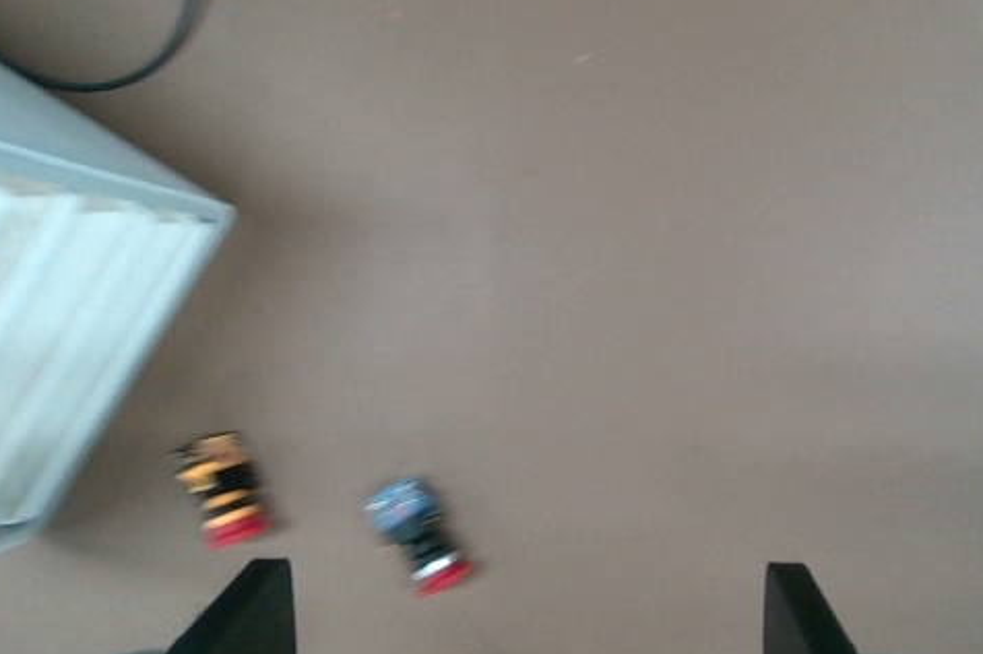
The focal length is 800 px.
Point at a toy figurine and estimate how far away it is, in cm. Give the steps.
Location: (411, 529)
Opposite edges: (391, 483), (444, 588)
Apparent size = √((444 − 391)² + (588 − 483)²) = 118 px
Actual size ≈ 8.1 cm
Depth = focal length × actual size ÷ apparent size = 800 × 8.1 ÷ 118 = 54.9 cm
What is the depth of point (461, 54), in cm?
56.7
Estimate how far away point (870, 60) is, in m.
0.553
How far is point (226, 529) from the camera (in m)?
0.545
